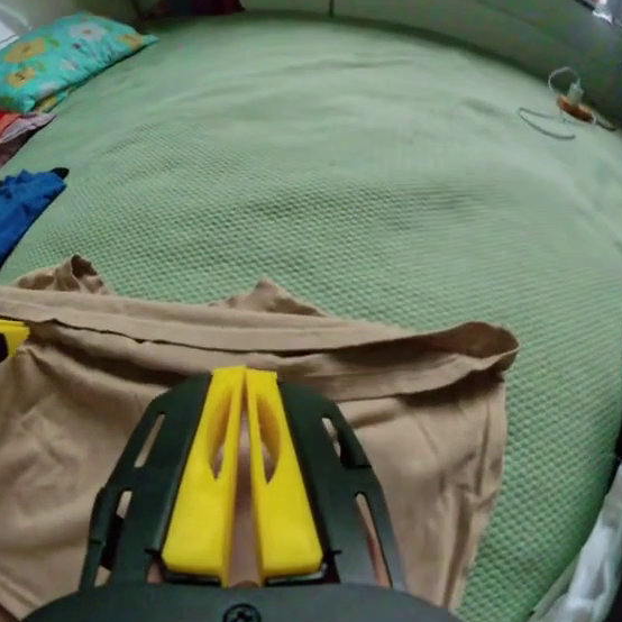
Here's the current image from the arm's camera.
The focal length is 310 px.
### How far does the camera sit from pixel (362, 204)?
0.32 m

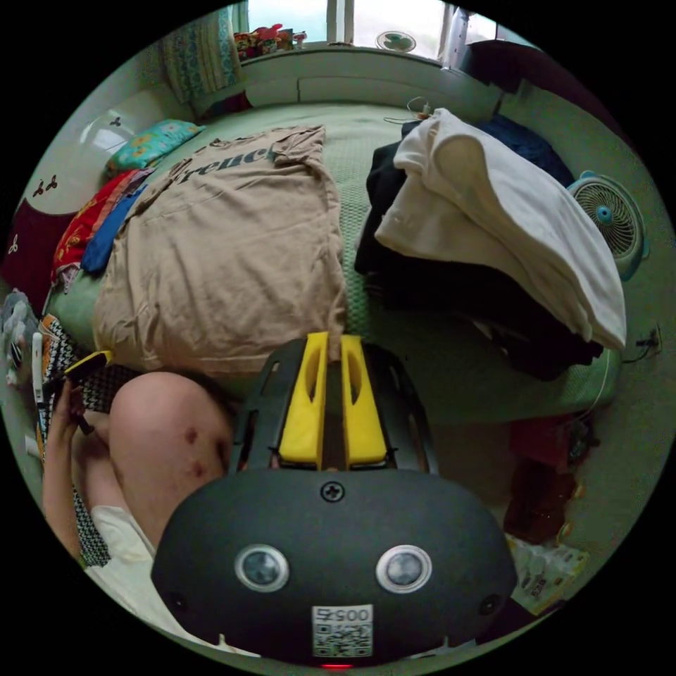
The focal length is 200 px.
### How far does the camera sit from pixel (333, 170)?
0.28 m

